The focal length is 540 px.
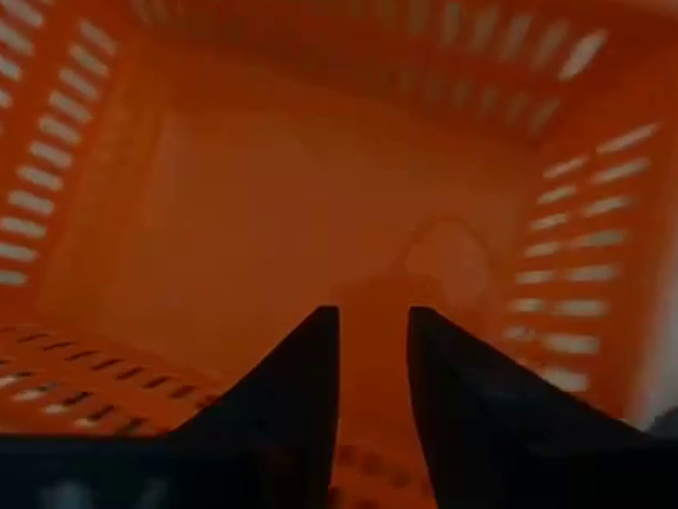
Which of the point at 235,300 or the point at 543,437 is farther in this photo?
the point at 235,300

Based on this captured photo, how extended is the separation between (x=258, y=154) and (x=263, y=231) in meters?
0.037

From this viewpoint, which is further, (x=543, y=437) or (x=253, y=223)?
(x=253, y=223)

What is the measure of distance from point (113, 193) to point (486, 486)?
9.31 inches

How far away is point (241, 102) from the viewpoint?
0.257m

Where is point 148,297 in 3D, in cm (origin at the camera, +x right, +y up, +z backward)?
(-9.0, -2.0, -25.5)

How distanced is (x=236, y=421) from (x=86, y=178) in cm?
23.3

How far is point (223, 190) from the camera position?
0.840 feet

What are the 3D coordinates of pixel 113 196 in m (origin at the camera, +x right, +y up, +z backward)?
(-0.109, 0.028, -0.260)

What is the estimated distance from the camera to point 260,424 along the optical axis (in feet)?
0.201

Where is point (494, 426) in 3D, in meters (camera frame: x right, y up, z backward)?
(0.019, -0.021, -0.066)

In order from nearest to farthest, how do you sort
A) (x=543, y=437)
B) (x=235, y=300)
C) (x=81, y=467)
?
(x=81, y=467)
(x=543, y=437)
(x=235, y=300)

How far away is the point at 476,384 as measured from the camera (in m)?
0.073

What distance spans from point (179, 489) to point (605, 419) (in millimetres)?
52

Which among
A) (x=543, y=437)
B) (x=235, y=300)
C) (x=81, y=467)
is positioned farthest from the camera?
(x=235, y=300)

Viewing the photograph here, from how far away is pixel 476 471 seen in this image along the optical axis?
7.3cm

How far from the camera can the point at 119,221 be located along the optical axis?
0.849ft

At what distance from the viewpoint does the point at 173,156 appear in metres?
0.259

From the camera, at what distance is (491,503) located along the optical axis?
0.068m

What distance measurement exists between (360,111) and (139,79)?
4.31 inches

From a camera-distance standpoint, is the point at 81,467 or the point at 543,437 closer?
the point at 81,467

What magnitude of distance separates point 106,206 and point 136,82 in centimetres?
6.2

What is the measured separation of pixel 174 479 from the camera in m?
0.034
